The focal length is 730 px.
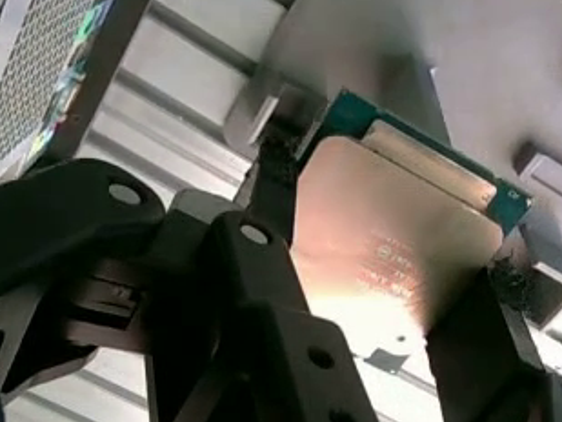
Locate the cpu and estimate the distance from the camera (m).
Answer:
(384, 231), 0.142 m

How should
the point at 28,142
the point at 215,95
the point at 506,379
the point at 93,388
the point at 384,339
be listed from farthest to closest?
the point at 93,388 → the point at 215,95 → the point at 28,142 → the point at 384,339 → the point at 506,379

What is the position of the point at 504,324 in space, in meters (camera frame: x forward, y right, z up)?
(0.131, 0.042, -0.021)

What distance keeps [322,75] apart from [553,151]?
0.13 meters

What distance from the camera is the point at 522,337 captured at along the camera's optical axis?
0.423 feet

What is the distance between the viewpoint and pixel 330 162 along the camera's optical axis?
136 mm

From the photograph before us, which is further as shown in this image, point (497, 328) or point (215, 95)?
point (215, 95)

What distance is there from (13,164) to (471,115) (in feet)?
0.74

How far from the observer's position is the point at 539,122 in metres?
0.38

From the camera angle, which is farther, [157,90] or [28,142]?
[157,90]

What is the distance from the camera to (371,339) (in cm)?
15.4

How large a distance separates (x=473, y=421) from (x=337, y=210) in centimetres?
4.7

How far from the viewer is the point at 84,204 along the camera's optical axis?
102 mm

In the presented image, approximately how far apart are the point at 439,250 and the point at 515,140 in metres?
0.26

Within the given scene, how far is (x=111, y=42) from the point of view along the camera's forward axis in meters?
0.37

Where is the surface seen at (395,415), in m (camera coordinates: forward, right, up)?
(0.480, 0.079, -0.140)

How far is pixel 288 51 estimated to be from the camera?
37.5cm

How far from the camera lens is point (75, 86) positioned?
0.37 m
